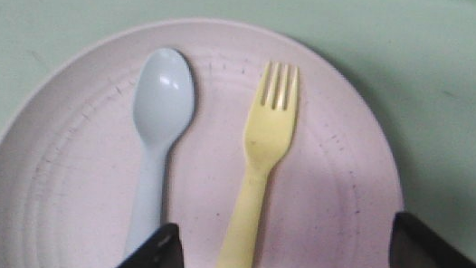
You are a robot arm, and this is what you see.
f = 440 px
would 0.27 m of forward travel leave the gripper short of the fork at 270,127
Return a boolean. false
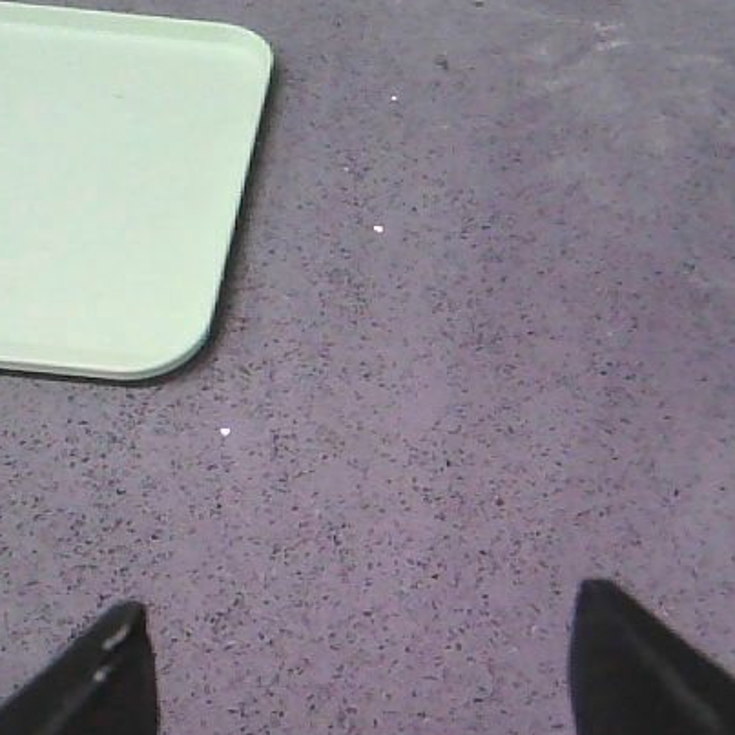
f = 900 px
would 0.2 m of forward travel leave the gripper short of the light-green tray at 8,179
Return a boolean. true
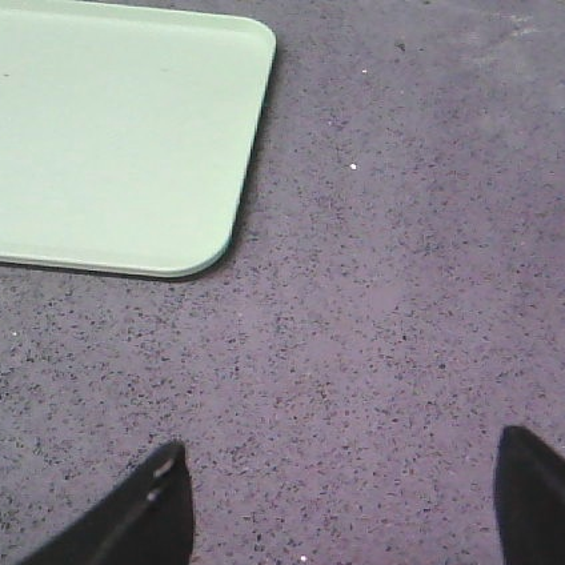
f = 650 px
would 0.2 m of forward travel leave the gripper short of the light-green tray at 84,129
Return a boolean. true
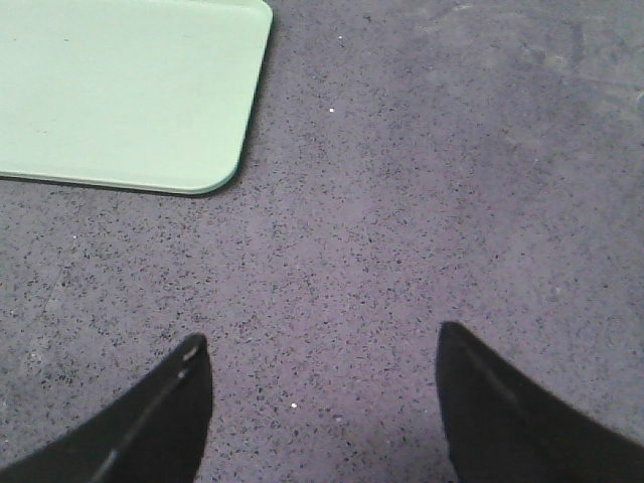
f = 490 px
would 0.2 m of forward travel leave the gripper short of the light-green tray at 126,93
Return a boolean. true
